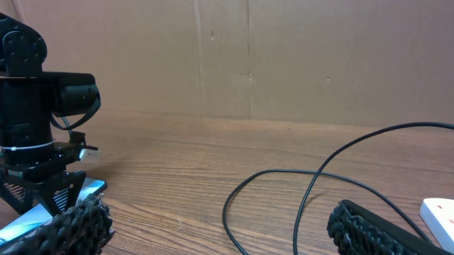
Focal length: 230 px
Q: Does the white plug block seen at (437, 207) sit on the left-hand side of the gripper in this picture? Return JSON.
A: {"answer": false}
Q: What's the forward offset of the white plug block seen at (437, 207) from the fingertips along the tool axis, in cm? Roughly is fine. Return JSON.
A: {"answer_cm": 15}
